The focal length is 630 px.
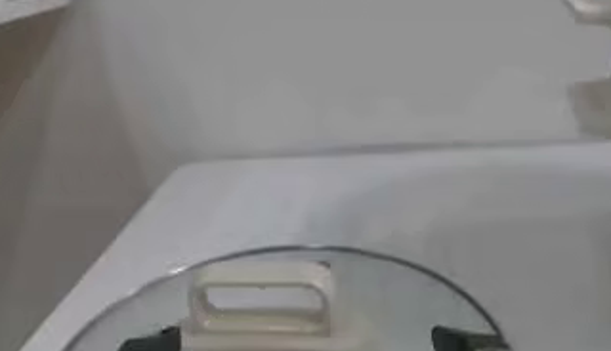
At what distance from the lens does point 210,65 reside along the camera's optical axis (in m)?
0.699

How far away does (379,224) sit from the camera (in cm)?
54.6

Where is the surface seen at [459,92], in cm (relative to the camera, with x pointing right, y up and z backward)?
(16.2, 8.7, -67.5)

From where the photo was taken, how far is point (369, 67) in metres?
0.678

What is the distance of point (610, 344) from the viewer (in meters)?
0.371

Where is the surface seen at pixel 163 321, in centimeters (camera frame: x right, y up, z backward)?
(-9.9, -10.2, -43.0)

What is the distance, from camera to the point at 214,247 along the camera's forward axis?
0.530 m

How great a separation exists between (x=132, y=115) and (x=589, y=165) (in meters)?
0.494

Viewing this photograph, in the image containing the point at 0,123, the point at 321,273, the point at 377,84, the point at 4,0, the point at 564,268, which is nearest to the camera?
the point at 321,273

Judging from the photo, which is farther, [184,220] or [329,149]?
[329,149]

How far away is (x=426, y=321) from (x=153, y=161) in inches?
17.68

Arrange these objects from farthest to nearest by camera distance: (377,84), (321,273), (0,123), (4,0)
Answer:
1. (0,123)
2. (377,84)
3. (4,0)
4. (321,273)

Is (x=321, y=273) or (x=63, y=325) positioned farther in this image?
(x=63, y=325)

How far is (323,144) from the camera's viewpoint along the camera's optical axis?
716 millimetres

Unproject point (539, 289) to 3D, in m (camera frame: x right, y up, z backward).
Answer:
(0.158, -0.077, -0.431)

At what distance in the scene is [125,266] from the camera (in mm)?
517

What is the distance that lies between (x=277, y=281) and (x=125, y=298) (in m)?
0.178

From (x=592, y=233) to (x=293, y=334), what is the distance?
27.1 centimetres

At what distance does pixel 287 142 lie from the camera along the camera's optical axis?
721 mm

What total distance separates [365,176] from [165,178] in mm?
257

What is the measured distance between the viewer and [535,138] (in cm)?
68.2

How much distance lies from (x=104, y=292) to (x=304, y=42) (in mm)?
343
